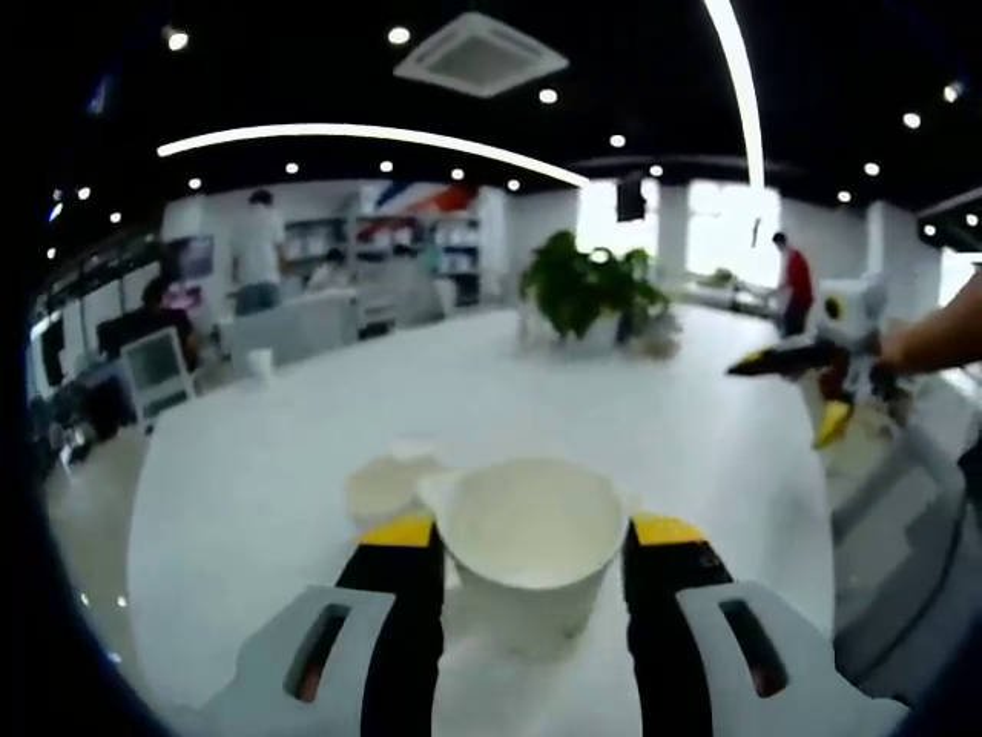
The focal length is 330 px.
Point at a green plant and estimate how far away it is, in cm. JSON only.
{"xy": [574, 284], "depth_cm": 72.9}
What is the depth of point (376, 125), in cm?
278.4
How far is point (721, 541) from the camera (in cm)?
26.1
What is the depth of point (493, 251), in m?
5.975
